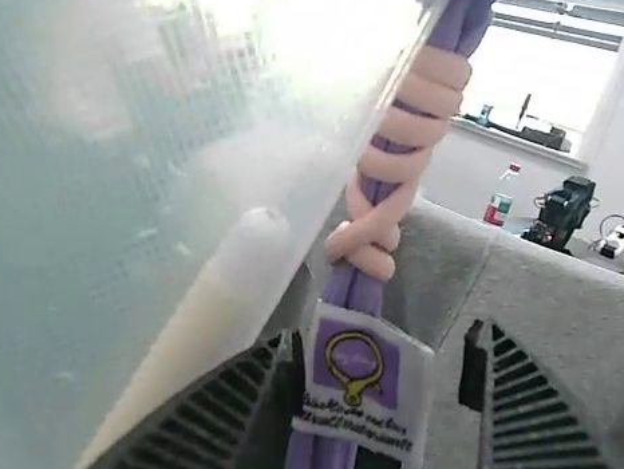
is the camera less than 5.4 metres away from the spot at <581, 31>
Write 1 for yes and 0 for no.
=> 1
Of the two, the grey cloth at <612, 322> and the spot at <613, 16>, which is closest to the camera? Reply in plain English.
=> The grey cloth at <612, 322> is nearer.
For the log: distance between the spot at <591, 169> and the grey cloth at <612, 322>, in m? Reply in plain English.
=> 2.23 metres
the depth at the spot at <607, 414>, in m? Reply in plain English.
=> It's about 0.53 metres away.
